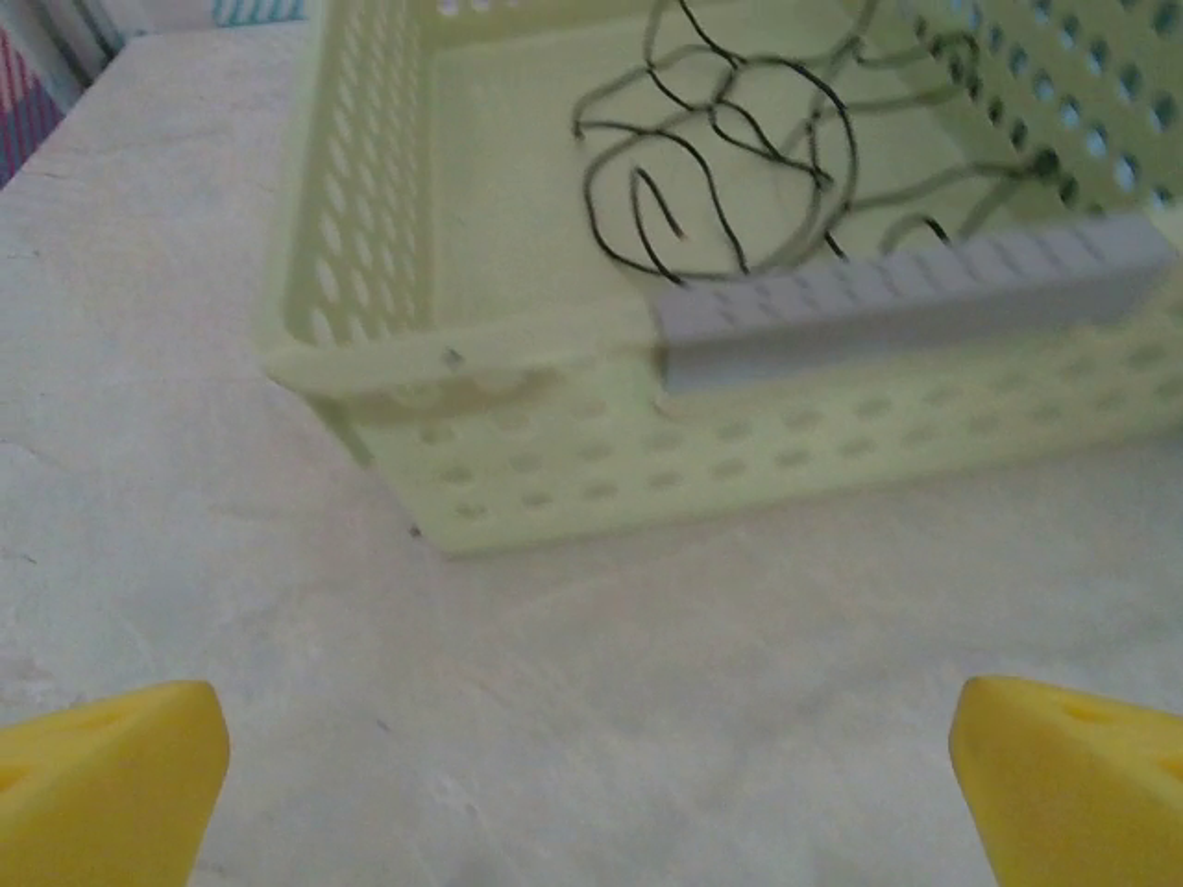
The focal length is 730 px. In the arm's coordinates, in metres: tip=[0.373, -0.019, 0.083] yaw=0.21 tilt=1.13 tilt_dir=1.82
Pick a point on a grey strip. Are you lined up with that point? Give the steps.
Grey strip: at (906, 296)
Spot straight below the gripper: (612, 828)
Gap right in the image ≈ 0.049 m
Gap up in the image ≈ 0.053 m
Image right, in the arm's axes = (cos(yaw), sin(yaw)) = (cos(0.21), sin(0.21)) = (0.978, 0.208)
Image up, in the arm's axes = (-sin(yaw), cos(yaw)) = (-0.208, 0.978)
Move = gap right · image right + gap up · image up = 0.049 · (0.978, 0.208) + 0.053 · (-0.208, 0.978) = (0.037, 0.062) m
Target = tip + move = (0.373, -0.019) + (0.037, 0.062) = (0.410, 0.043) m
Distance to move = √(0.037² + 0.062²) = 0.072 m
Lined up (within 0.02 m)? 0.072 ≥ 0.02, so no
